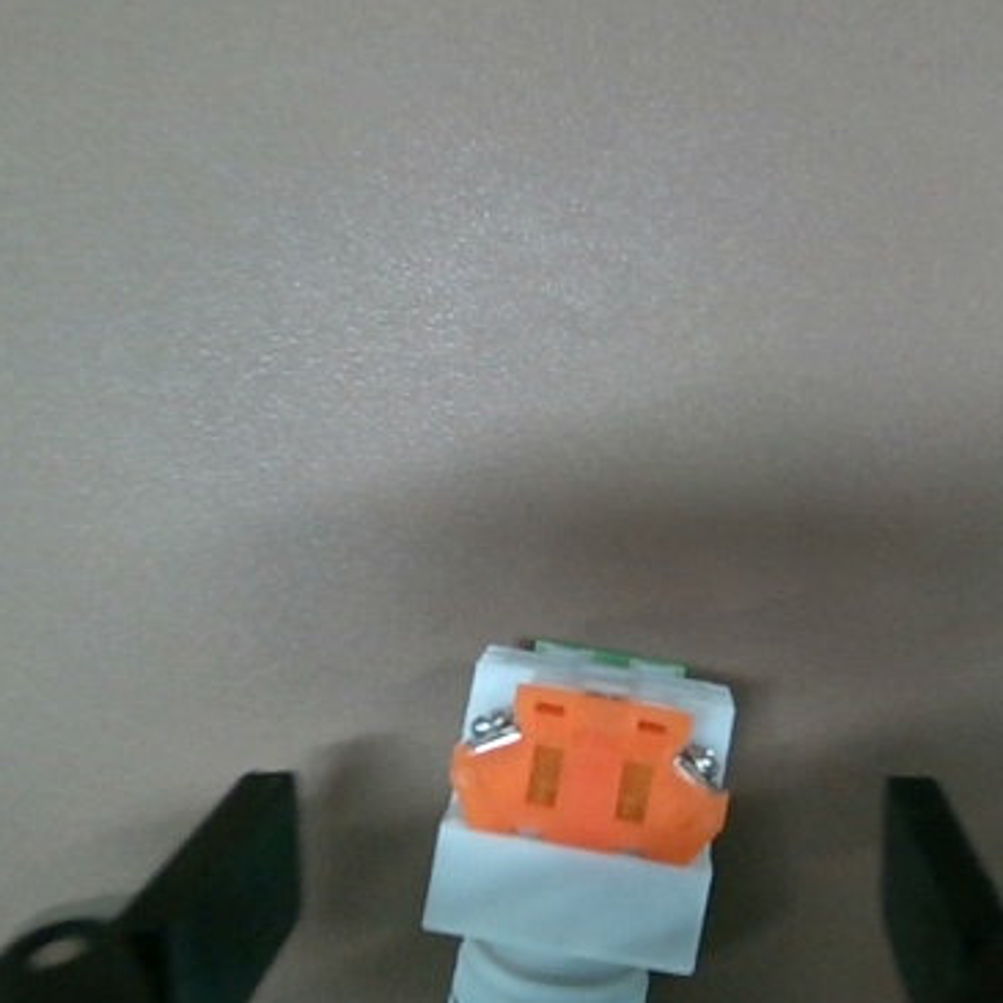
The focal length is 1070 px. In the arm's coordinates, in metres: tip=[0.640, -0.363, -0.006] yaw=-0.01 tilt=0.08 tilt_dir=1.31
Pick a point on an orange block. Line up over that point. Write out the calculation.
Orange block: pixel (581, 825)
Where the gripper would land: (592, 807)
Error right in the image ≈ -0.001 m
Error up in the image ≈ 0.006 m
Image right, in the arm's axes = (cos(yaw), sin(yaw)) = (cos(-0.01), sin(-0.01)) = (1.000, -0.010)
Image up, in the arm's axes = (-sin(yaw), cos(yaw)) = (0.010, 1.000)
Move = error right · image right + error up · image up = -0.001 · (1.000, -0.010) + 0.006 · (0.010, 1.000) = (-0.001, 0.006) m
Target = tip + move = (0.640, -0.363) + (-0.001, 0.006) = (0.639, -0.357) m
Length of the move = √((-0.001)² + 0.006²) = 0.006 m
Already lined up (within 0.02 m)? 0.006 < 0.02, so yes
